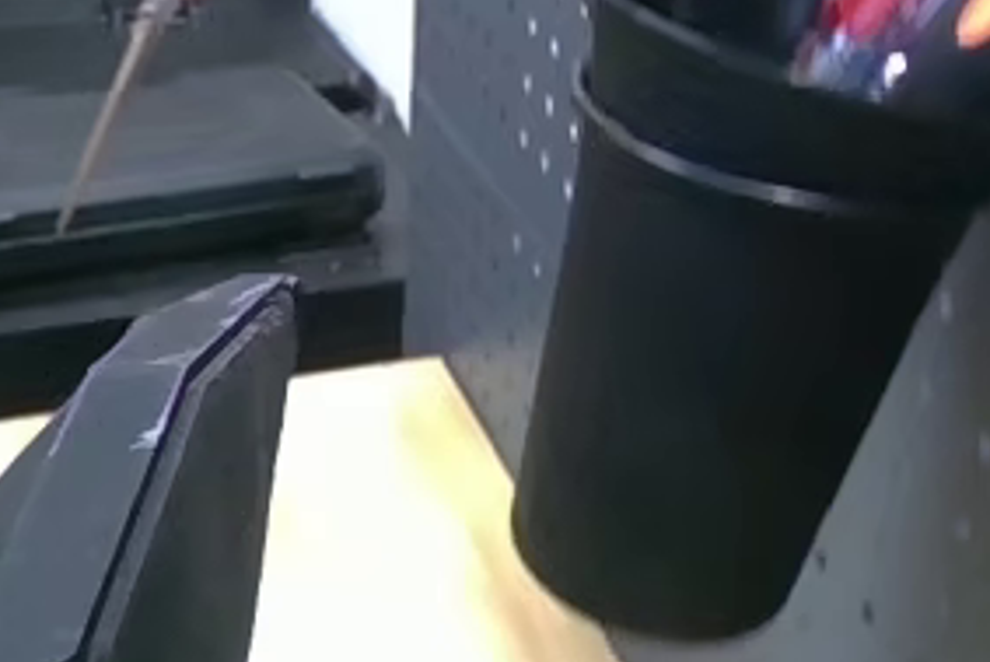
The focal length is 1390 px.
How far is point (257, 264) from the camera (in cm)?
98.0
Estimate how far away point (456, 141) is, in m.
0.648
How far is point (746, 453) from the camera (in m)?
0.251
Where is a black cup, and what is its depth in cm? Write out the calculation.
Position in the image: (732, 313)
Edges: (548, 340), (859, 437)
Size in pixels = √((859 - 548)² + (437 - 340)²) = 326 px
Actual size ≈ 6.1 cm
Distance = focal length · actual size / size in pixels = 1390 · 6.1 / 326 = 26.0 cm
